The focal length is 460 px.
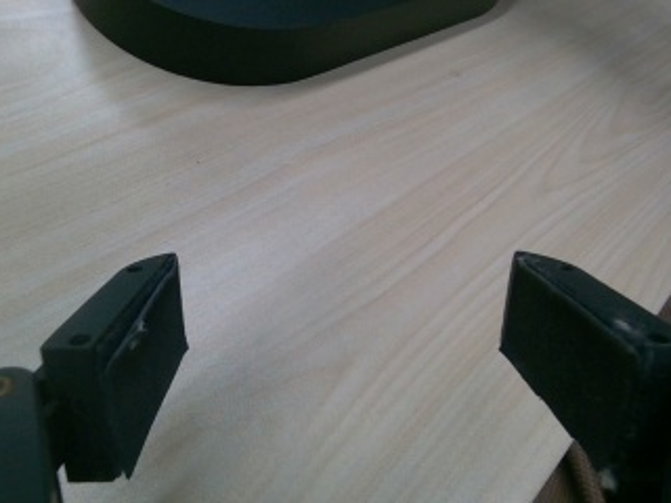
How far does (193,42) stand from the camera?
179 mm

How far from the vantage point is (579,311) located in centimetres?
7.9

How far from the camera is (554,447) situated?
0.16m

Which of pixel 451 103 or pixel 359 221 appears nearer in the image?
pixel 359 221

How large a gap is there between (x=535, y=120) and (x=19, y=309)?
25.6 cm

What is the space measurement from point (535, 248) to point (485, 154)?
0.175 feet

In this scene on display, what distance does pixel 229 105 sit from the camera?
0.19m

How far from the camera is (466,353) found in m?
0.17

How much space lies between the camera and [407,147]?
0.21 meters

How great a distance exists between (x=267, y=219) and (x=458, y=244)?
0.08 m

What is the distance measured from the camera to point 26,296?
131mm

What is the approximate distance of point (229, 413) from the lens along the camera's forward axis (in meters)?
0.13

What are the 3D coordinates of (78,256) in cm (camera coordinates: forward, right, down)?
(14.2, -8.4, 0.2)

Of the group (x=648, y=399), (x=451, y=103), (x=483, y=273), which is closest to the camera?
(x=648, y=399)

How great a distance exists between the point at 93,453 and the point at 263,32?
16.6cm

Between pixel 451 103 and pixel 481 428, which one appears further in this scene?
pixel 451 103

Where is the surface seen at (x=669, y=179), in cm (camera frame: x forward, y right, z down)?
(26.6, 18.5, -4.0)

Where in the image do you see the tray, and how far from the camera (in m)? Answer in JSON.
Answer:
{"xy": [275, 51], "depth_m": 0.191}
